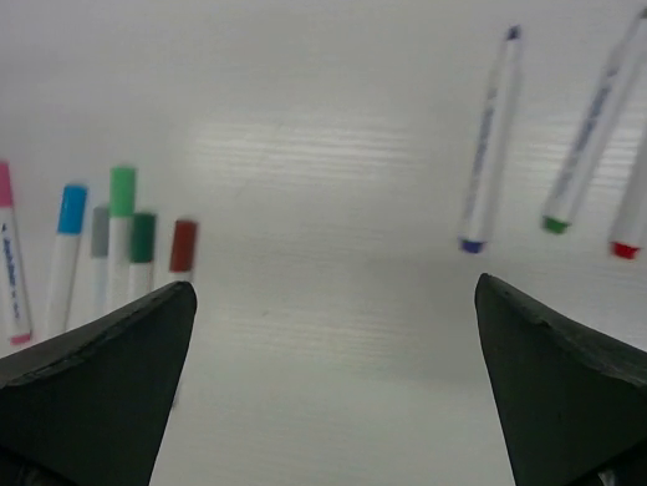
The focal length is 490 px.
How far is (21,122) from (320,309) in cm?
22.7

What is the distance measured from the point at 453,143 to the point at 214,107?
136 mm

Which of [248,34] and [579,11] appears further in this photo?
[248,34]

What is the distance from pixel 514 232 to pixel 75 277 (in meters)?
0.269

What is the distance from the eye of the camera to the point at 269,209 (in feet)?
0.923

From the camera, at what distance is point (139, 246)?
30.4 cm

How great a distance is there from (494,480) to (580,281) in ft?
0.386

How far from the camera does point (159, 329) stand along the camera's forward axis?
0.411 feet

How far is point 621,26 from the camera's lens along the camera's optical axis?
0.718 ft

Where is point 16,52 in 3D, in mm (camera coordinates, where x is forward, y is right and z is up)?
(315, -194, 120)

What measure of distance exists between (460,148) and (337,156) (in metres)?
0.065

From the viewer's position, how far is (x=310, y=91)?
0.266m

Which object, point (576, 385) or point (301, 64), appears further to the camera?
point (301, 64)

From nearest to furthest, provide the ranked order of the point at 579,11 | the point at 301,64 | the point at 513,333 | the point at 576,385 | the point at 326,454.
the point at 576,385 < the point at 513,333 < the point at 579,11 < the point at 301,64 < the point at 326,454

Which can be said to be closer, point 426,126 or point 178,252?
point 426,126

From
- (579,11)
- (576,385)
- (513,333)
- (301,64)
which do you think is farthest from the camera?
(301,64)

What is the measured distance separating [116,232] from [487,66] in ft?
0.763

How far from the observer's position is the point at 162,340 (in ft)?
0.417

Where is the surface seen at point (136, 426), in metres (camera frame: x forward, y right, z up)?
(0.113, -0.042, -0.041)

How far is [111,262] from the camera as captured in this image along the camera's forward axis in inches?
12.10

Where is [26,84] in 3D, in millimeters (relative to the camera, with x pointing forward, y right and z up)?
(316, -188, 101)

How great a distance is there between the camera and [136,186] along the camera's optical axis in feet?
0.995

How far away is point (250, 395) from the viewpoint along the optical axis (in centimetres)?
29.9
